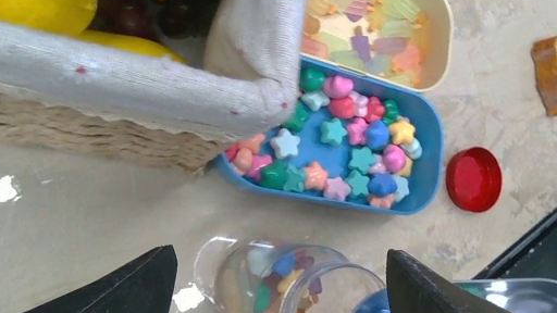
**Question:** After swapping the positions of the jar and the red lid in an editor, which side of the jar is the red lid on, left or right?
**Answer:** Left.

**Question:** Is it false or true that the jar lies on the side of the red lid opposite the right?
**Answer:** True.

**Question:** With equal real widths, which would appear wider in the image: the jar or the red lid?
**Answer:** The jar.

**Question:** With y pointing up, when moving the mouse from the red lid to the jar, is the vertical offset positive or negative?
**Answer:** Negative.

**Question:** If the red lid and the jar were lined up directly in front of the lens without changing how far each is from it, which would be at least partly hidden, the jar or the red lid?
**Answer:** The red lid.

